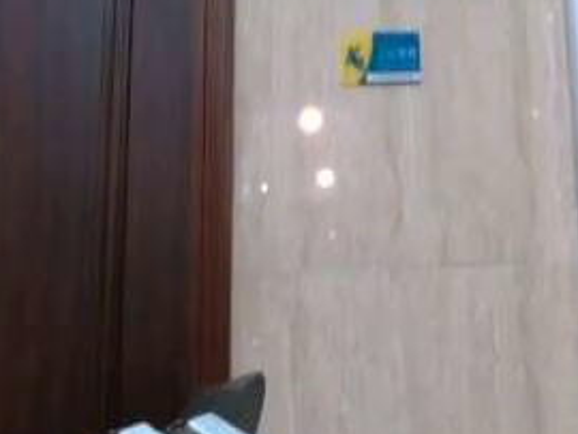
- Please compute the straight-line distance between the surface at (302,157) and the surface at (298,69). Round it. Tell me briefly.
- It comes to 10 centimeters.
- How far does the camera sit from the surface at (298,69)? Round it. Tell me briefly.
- Close to 101 centimeters.
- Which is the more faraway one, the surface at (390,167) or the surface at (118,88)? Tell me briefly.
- The surface at (118,88), it's more distant.
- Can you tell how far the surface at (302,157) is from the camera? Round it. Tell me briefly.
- About 99 centimeters.
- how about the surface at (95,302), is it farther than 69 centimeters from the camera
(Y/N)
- Y.
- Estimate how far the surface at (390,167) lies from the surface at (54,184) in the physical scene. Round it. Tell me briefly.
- approx 52 centimeters
